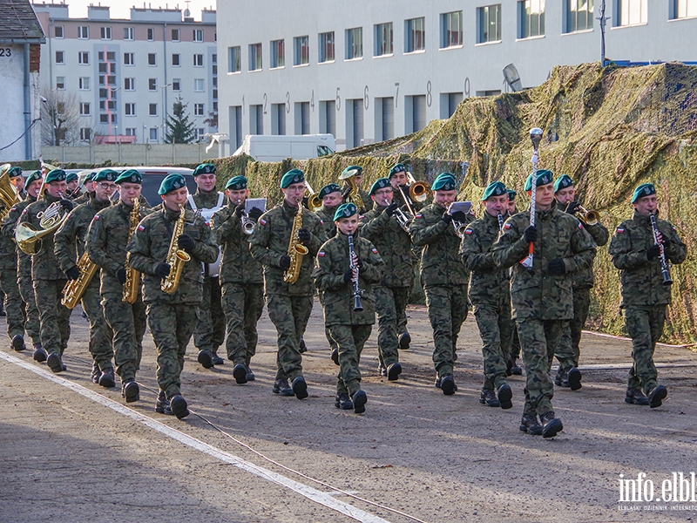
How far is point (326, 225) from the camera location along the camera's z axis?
1150 centimetres

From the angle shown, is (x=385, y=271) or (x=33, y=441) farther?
(x=385, y=271)

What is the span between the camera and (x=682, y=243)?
1048 centimetres

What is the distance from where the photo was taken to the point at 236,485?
7628mm

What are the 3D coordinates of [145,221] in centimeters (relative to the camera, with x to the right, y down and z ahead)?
(-177, -34, 1022)

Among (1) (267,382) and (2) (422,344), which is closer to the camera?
(1) (267,382)

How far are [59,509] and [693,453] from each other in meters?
4.41

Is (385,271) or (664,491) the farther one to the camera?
(385,271)

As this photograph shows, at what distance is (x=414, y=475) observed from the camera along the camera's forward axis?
310 inches

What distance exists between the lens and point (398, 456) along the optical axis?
845 cm

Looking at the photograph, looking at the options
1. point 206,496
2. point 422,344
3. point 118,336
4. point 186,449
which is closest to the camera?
point 206,496

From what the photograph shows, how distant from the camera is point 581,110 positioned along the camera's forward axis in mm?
18094

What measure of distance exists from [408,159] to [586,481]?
11.7m

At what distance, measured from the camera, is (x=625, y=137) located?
590 inches

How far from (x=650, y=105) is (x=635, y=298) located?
22.8 ft

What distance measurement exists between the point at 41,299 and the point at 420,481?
20.9 ft

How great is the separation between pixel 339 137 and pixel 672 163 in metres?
43.0

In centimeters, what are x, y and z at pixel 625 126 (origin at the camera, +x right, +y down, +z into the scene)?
(371, -181, 1571)

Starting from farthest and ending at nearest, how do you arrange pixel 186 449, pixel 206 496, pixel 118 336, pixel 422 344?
1. pixel 422 344
2. pixel 118 336
3. pixel 186 449
4. pixel 206 496

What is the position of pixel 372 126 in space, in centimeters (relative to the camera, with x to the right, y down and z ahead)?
(110, -618, 5387)

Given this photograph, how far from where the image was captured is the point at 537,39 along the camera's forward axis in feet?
144

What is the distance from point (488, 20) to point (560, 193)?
37.3m

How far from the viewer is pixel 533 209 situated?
8.94 metres
